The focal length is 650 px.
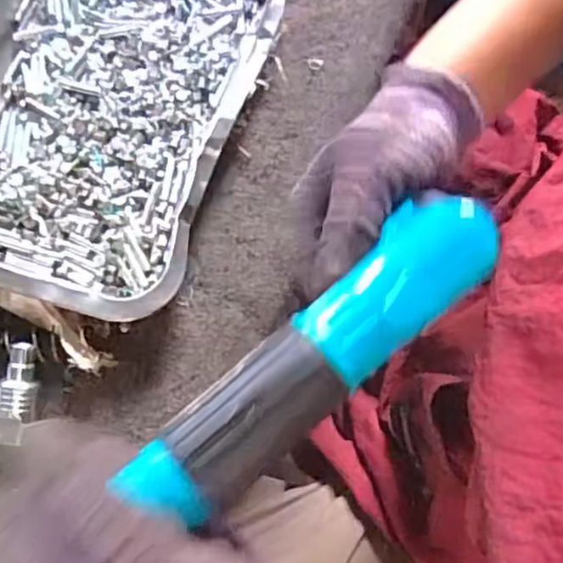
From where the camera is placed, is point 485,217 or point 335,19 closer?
point 485,217

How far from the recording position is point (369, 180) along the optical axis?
10.84 inches

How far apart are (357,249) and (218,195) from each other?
15.3 cm

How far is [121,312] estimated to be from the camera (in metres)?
0.340

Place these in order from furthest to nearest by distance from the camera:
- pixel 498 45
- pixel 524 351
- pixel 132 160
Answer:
pixel 132 160 → pixel 498 45 → pixel 524 351

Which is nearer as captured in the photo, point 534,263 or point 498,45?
point 534,263

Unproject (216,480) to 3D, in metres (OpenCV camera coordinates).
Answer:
(-0.021, 0.064, 0.207)

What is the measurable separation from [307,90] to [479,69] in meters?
0.134

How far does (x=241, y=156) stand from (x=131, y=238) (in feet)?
0.290

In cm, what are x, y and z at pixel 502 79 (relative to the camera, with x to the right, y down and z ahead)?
(11.0, -10.0, 32.9)

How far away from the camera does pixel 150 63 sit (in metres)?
0.425

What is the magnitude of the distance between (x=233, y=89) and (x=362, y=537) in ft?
1.099

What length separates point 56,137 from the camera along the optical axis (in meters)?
0.408

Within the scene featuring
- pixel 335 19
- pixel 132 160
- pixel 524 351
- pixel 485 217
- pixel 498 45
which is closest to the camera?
pixel 485 217

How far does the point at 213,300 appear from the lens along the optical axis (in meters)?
0.377

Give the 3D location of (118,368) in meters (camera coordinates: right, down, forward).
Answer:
(-0.090, 0.048, 0.359)

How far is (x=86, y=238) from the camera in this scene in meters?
0.378

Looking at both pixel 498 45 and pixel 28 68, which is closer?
pixel 498 45

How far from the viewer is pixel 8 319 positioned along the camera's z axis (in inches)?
14.30

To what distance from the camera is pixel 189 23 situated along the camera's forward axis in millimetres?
432

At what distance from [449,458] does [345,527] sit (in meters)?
0.134

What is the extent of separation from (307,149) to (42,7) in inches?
7.91

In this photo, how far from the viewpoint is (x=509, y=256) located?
28.4 centimetres
